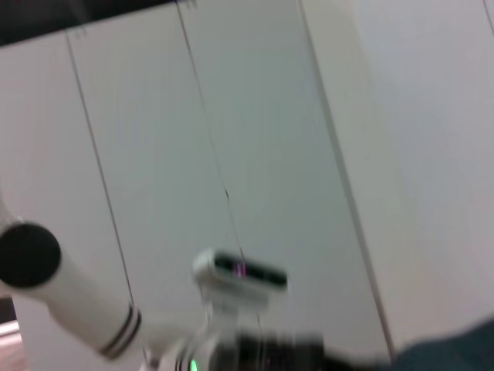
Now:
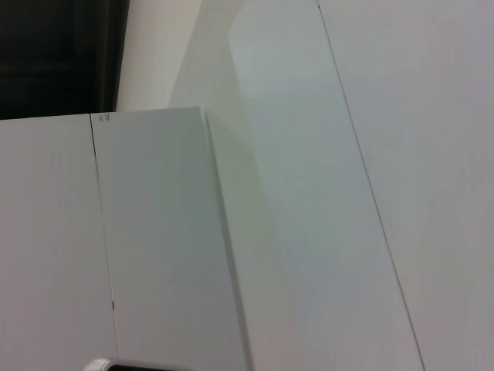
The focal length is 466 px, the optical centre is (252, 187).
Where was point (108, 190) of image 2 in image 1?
[209, 82]
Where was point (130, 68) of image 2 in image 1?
out of view
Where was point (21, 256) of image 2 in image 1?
[141, 153]
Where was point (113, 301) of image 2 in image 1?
[227, 188]
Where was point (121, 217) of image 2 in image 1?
[225, 108]
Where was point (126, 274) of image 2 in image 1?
[236, 163]
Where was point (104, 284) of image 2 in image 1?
[218, 173]
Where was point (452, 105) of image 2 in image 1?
out of view
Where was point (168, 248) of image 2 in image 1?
[273, 135]
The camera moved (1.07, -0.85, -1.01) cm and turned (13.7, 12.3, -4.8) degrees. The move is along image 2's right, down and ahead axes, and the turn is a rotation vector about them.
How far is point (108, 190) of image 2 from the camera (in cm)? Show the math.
In image 1: (209, 82)
Lens distortion: small
With the camera's turn undone = (209, 82) rotated by (-13.7, -12.3, 4.8) degrees = (111, 186)
Disparity in y = 186 - 190 = -4 px, too small to triangulate
Depth by eye ≈ 130.9 cm
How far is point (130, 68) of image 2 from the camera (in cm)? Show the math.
In image 1: out of view, so can't triangulate
Depth by eye ≈ 233.5 cm
